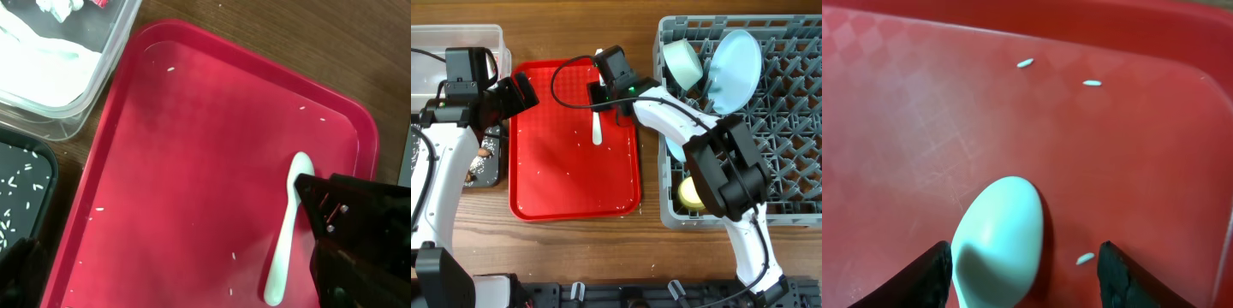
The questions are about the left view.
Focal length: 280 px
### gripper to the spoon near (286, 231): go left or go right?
right

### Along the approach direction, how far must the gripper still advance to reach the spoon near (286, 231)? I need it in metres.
0.156

